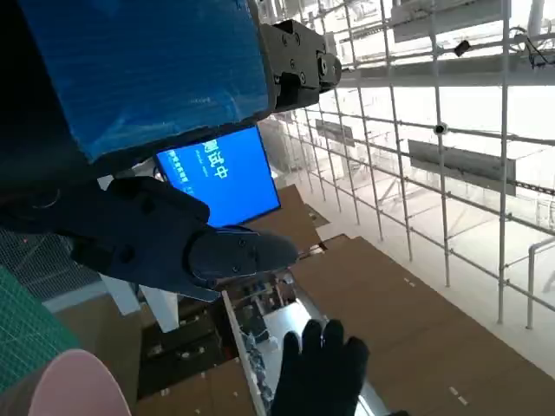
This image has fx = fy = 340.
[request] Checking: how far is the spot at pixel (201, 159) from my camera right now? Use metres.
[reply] 1.155 m
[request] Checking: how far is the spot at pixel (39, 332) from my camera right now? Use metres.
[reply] 0.444 m
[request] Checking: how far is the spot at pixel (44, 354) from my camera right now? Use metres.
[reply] 0.438 m
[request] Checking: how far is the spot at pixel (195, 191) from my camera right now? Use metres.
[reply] 1.184 m
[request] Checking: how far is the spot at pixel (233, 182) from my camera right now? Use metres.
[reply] 1.226 m
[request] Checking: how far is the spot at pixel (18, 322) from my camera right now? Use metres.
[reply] 0.409 m
